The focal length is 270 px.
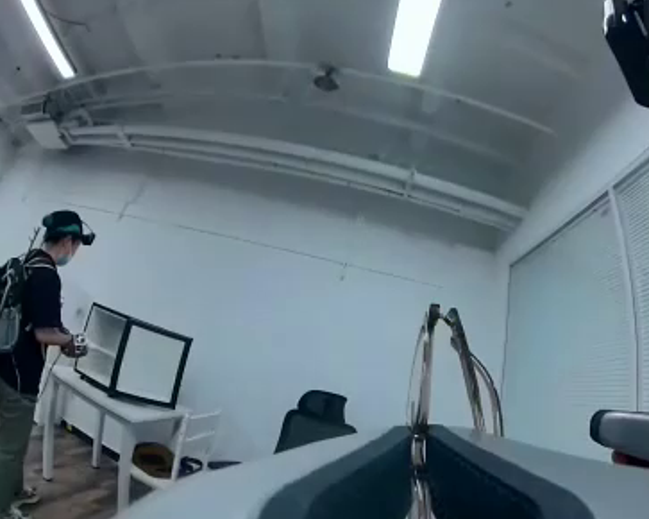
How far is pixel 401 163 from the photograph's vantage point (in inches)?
94.03

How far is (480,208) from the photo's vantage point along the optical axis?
194.3cm

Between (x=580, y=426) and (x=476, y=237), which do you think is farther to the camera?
(x=476, y=237)

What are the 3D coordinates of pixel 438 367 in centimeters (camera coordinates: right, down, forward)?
(83.6, 82.7, 180.5)

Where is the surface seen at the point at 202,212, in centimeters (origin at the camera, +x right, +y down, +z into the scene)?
(-118.7, -46.4, 270.6)

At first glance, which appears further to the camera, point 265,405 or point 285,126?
point 285,126

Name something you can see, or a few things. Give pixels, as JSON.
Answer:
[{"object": "rims", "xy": [424, 378]}]

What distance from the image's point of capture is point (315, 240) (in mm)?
2447

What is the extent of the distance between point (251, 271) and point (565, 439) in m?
2.482

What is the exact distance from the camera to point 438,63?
1.904 m

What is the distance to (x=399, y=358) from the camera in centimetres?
191.7

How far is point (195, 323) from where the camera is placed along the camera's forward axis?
7.395 feet

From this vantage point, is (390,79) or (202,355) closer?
(390,79)

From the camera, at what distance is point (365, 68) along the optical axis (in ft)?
7.323

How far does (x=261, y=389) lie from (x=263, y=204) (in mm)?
1626

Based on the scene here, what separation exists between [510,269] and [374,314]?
1216 millimetres

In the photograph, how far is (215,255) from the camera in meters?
2.492

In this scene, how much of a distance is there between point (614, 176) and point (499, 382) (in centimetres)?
162.7
